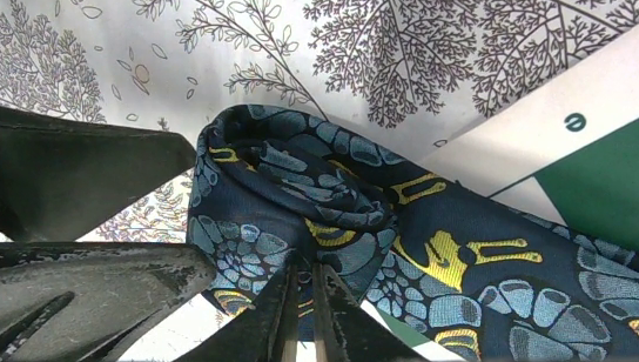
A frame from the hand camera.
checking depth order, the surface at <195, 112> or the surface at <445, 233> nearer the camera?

surface at <445, 233>

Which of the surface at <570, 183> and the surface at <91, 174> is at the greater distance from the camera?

surface at <91, 174>

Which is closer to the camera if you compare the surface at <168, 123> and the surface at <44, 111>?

surface at <168, 123>

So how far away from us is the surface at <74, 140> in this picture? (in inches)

6.6

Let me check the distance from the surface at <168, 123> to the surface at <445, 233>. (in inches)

4.7

